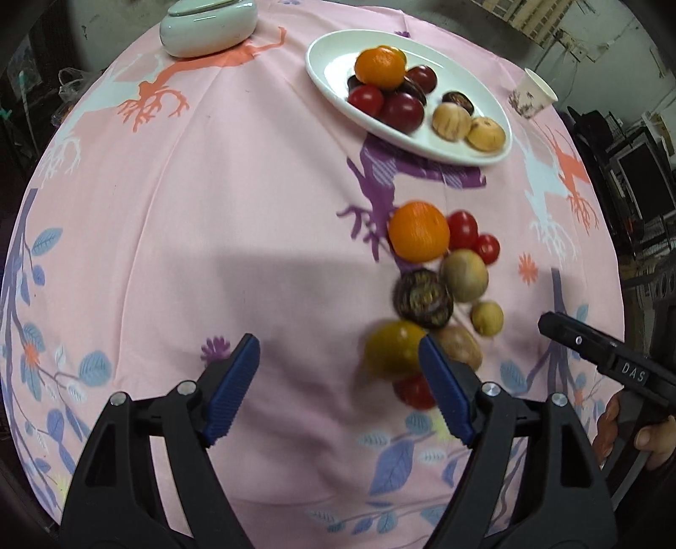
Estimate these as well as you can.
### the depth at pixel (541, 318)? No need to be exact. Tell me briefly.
The depth is 149 millimeters.

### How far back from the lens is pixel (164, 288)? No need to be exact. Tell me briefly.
I'd estimate 149 millimeters.

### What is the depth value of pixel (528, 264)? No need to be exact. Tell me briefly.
Estimated at 220 millimeters.

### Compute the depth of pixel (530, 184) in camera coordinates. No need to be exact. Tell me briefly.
Around 258 millimeters.

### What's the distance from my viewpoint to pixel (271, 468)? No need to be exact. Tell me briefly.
Approximately 131 millimeters.

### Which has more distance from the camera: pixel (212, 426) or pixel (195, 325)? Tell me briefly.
I think pixel (195, 325).

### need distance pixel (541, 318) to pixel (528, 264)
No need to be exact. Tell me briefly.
Just about 95 millimeters.

